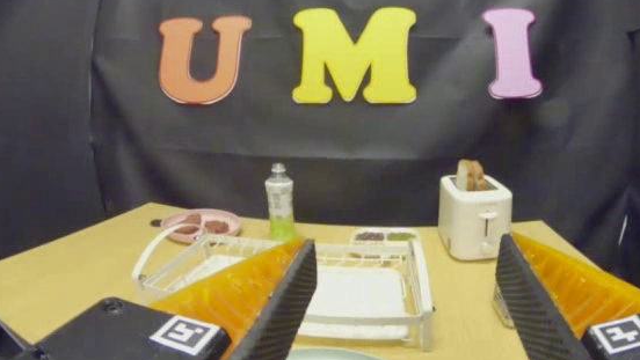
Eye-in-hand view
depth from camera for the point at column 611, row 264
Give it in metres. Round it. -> about 0.98 metres
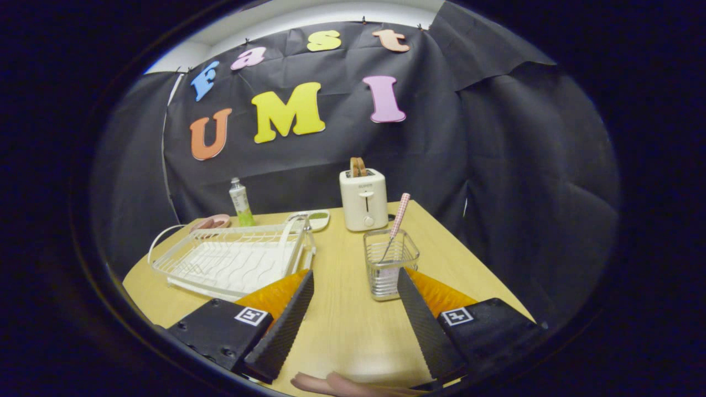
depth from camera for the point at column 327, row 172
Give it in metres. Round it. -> about 0.77 metres
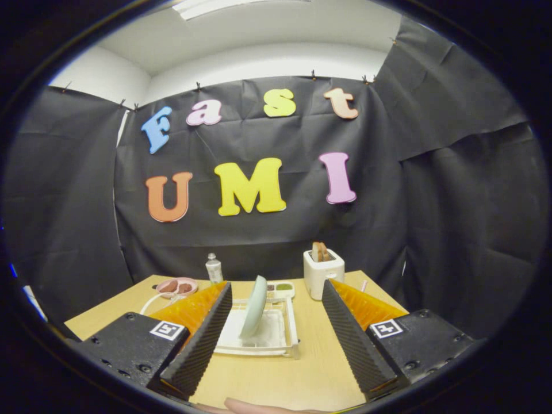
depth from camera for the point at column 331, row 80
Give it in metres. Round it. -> about 0.91 metres
